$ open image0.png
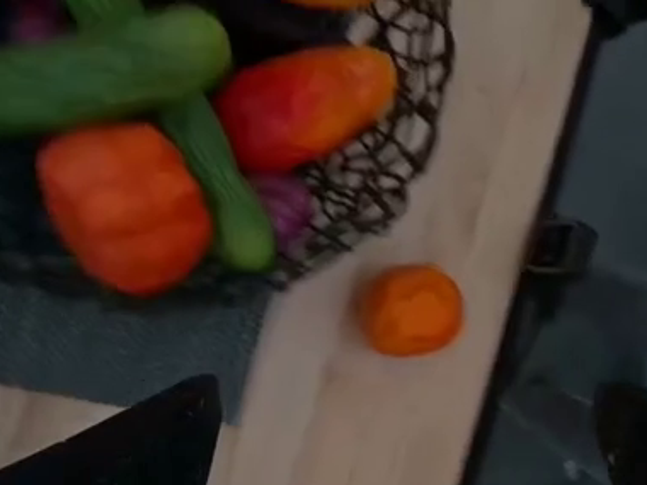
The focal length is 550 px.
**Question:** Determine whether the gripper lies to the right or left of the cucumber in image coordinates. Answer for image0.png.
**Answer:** right

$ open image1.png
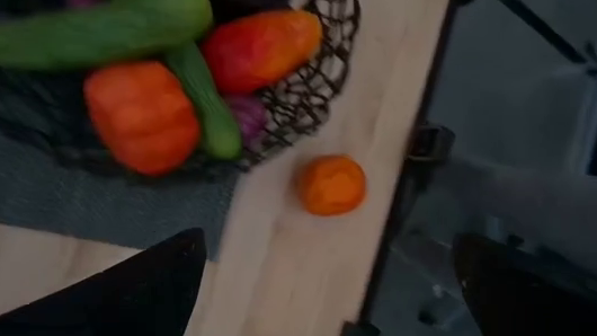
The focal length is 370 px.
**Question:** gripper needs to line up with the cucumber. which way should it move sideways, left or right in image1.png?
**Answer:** left

